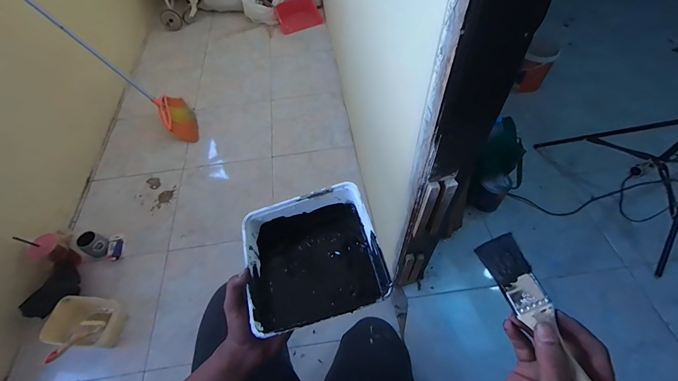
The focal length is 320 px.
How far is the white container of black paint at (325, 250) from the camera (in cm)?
49.2
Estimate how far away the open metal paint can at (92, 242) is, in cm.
114.6
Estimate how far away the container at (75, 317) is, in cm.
98.8
